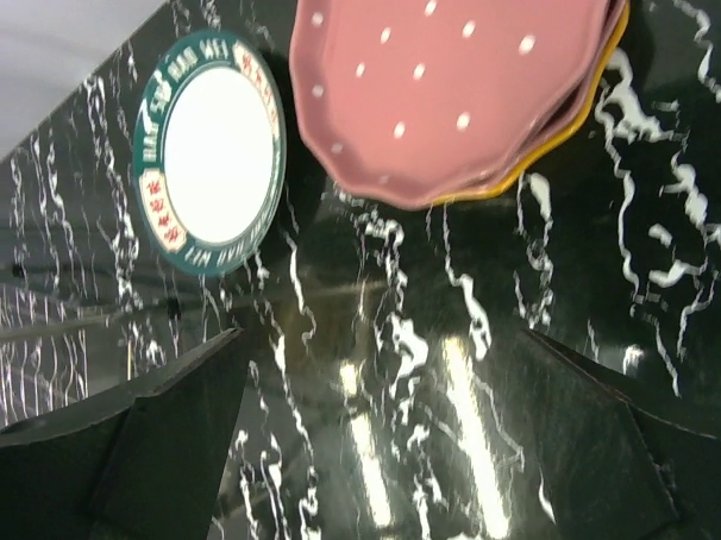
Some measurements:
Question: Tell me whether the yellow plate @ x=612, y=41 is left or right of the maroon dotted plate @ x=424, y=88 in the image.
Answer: Right

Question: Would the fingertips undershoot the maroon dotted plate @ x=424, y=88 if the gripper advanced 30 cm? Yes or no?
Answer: No

